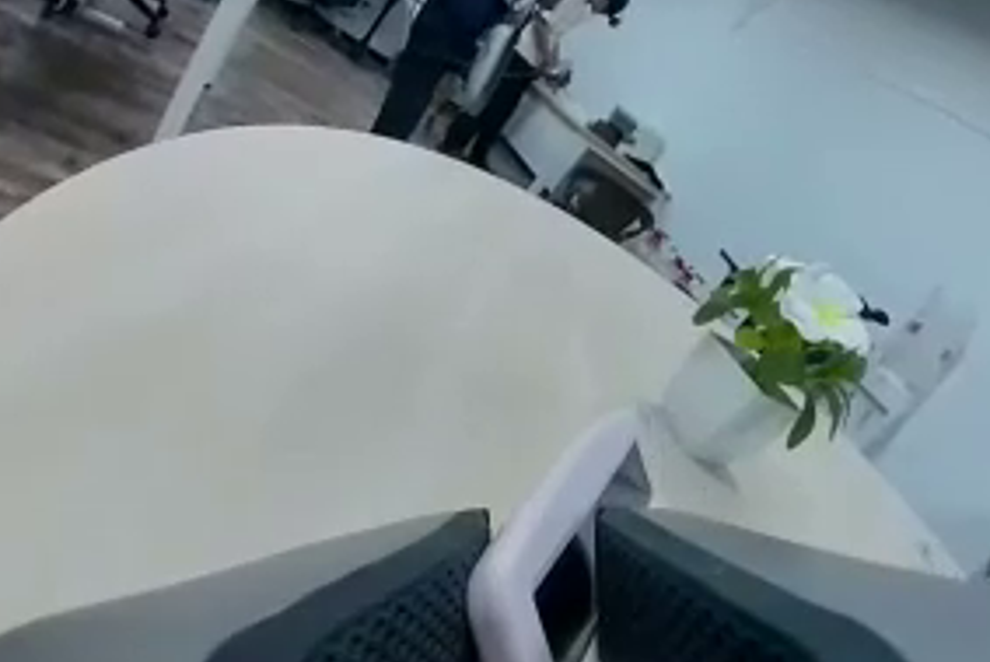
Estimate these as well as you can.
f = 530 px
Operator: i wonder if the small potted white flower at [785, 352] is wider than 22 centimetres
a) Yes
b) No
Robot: b) No
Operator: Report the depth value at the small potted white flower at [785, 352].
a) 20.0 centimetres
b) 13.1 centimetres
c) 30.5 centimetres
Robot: c) 30.5 centimetres
